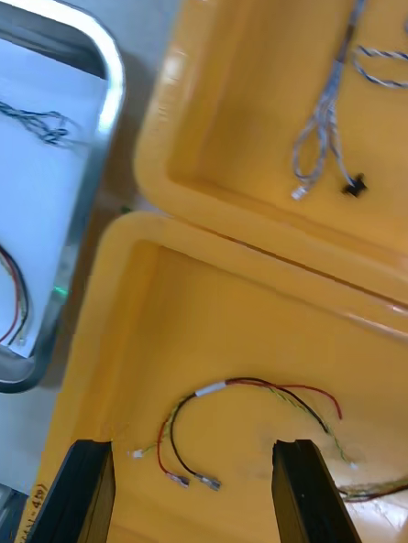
Say how much deeper the surface at (x=190, y=499) sits than the surface at (x=212, y=322). No need to be exact. Tell me briefly.
4 centimeters.

Distance, the surface at (x=212, y=322) to the surface at (x=354, y=506)? No need to be exact. Tell me briefly.
~19 centimeters

depth of the surface at (x=311, y=149)
No need to be exact. Tell me briefly.
22 centimeters, roughly.

Looking at this photo, would you say the surface at (x=129, y=87) is nearer to the camera than the surface at (x=122, y=236)?
no

Estimate the distance from the camera to the surface at (x=354, y=506). No need to be exact. Answer in a sentence.
The depth is 29 centimeters.

Using depth, how far is the surface at (x=334, y=139) from the surface at (x=190, y=499)? No need to be exact. Tell me briefly.
About 30 centimeters apart.

depth of the surface at (x=334, y=139)
No need to be exact. Tell me briefly.
About 22 centimeters.

